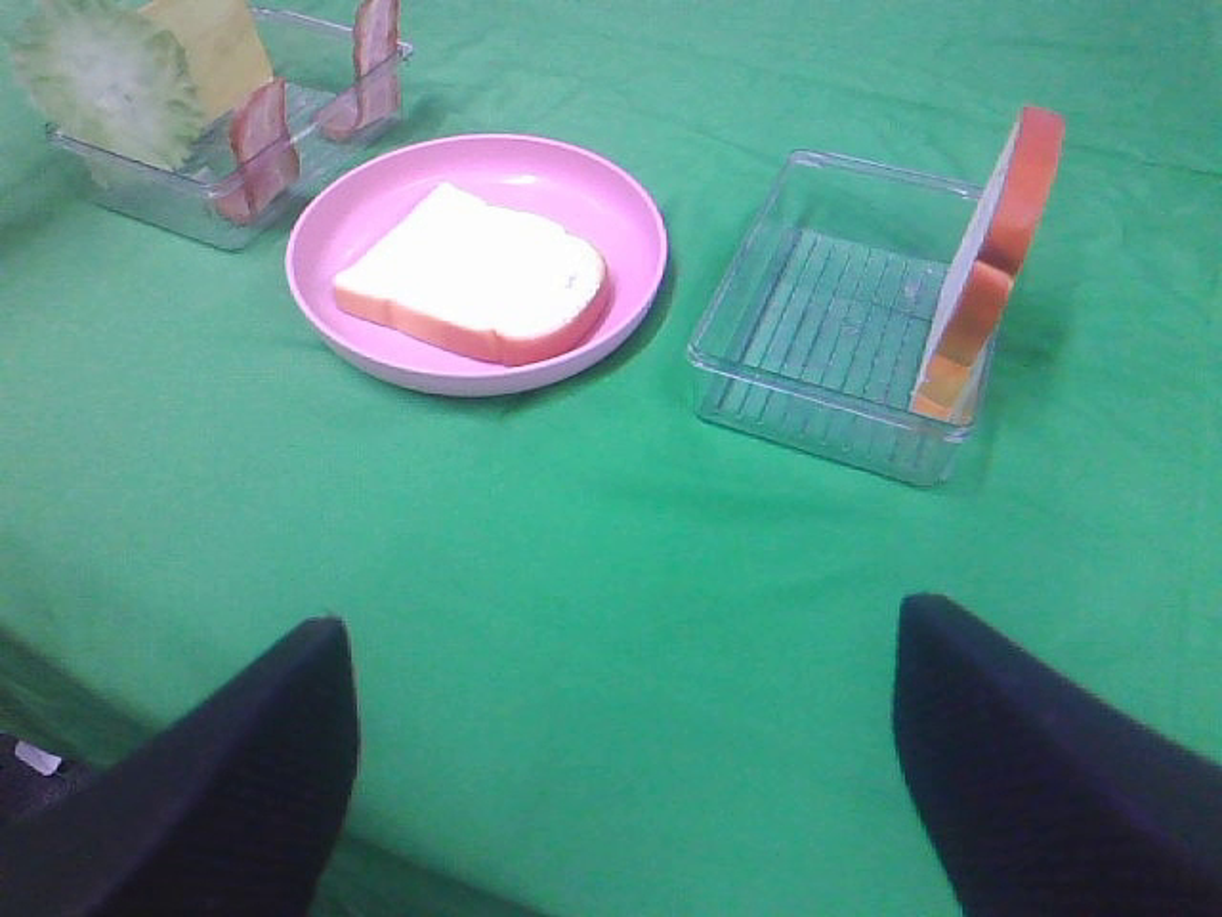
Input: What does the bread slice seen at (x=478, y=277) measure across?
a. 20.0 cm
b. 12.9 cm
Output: b.
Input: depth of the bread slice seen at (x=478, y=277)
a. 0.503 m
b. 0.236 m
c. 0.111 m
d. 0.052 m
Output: a.
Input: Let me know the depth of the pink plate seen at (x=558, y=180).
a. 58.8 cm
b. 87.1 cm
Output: a.
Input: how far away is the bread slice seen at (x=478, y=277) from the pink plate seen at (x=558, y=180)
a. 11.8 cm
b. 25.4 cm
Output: a.
